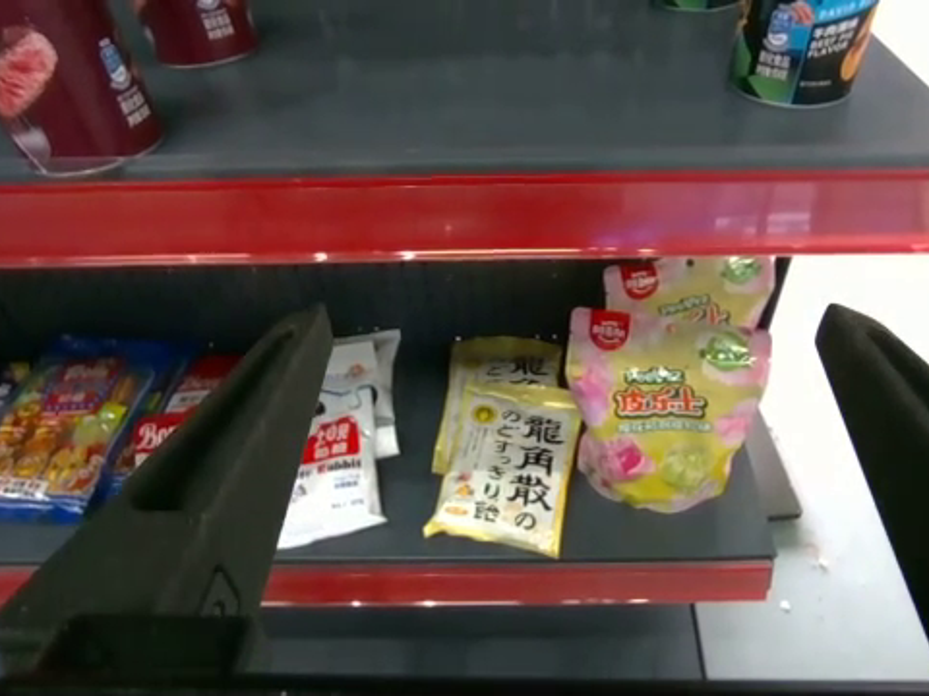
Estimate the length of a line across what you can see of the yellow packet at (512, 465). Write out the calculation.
Actual size ≈ 12.1 cm
Edges: (454, 456), (570, 475)
Apparent size = √((570 − 454)² + (475 − 456)²) = 118 px
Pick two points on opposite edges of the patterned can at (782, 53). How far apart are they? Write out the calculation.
Actual size ≈ 6.4 cm
Edges: (734, 53), (864, 53)
Apparent size = 864 − 734 = 130 px
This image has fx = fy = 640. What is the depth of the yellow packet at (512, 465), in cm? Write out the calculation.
Distance = focal length × actual size / apparent size = 640 × 12.1 / 118 = 65.6 cm
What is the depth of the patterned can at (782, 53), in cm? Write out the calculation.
Distance = focal length × actual size / apparent size = 640 × 6.4 / 130 = 31.5 cm
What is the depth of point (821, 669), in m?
1.012
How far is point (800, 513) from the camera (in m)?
1.186
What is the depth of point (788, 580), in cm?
111.3
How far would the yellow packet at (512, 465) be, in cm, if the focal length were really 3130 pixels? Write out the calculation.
Distance = focal length × actual size / apparent size = 3130 × 12.1 / 118 = 321.0 cm
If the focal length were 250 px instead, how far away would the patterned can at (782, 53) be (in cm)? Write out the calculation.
Distance = focal length × actual size / apparent size = 250 × 6.4 / 130 = 12.3 cm
